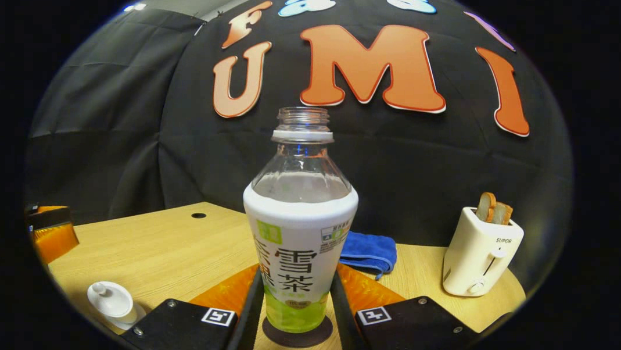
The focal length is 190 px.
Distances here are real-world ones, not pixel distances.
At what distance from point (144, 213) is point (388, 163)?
3.452 ft

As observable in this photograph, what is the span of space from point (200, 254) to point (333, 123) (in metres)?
0.454

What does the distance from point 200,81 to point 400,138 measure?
81.8 centimetres

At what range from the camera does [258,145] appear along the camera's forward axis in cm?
53.9

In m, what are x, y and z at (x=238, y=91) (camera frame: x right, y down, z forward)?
(-0.237, -0.326, 0.545)

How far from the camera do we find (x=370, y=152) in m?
0.409

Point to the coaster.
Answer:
(298, 335)

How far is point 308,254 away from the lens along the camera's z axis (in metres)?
0.082

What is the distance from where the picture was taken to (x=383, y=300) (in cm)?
7.7

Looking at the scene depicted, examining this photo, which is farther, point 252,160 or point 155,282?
point 252,160

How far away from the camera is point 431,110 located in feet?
1.056

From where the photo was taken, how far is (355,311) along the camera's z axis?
0.229 ft

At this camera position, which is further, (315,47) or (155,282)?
(315,47)

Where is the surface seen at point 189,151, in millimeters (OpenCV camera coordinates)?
(-526, -124, 694)

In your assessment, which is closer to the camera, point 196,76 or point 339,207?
point 339,207

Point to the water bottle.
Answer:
(300,247)

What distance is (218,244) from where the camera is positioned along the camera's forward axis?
37.0 centimetres

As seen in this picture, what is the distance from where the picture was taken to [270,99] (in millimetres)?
493

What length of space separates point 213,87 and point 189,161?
1.257 feet
